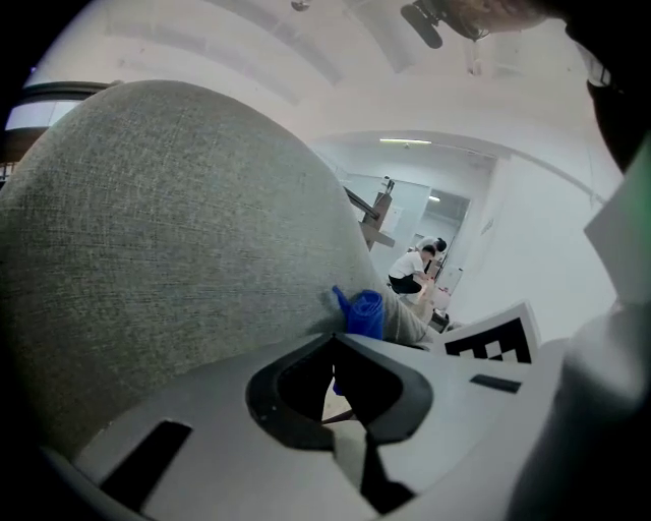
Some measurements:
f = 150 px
<question>does pixel column 252, row 256 sit closer to the lens than pixel column 216, row 170 does</question>
<answer>nope</answer>
<question>what's the gap in depth from pixel column 337, row 159 to pixel column 444, row 224
(Unit: centimeters)</question>
<answer>approx. 158.3 cm</answer>
<question>Who's closer to the camera, pixel column 452, row 194 or pixel column 239, row 172?</question>
<answer>pixel column 239, row 172</answer>
<question>Could you estimate how far pixel column 210, row 168 is from the camera? (Unit: centimeters)</question>
<answer>approx. 8.1 cm</answer>
<question>How far from pixel column 252, row 256 is pixel column 239, row 172? (Unit: centimeters)</question>
<answer>approx. 6.7 cm</answer>
